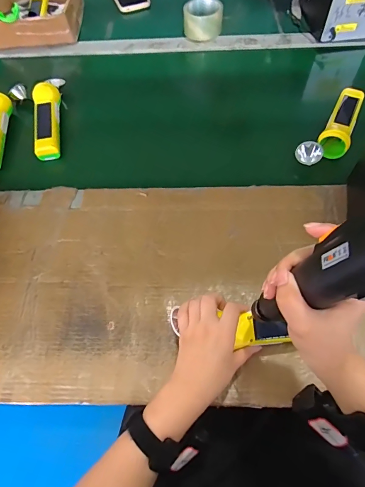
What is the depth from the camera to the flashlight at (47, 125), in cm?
64.1
